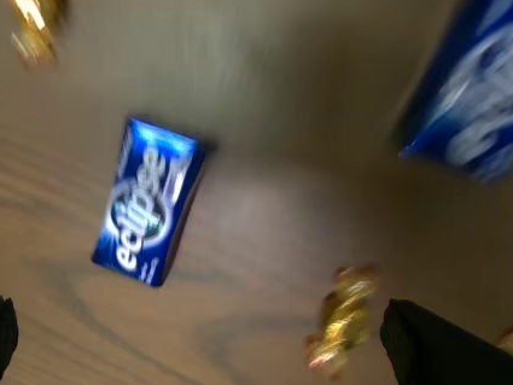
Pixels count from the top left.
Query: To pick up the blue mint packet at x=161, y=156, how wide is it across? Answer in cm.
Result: Around 3.6 cm.
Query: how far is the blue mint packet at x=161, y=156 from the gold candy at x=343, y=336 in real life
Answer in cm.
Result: Around 12.1 cm.
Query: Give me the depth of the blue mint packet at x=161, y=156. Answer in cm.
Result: Around 17.4 cm.
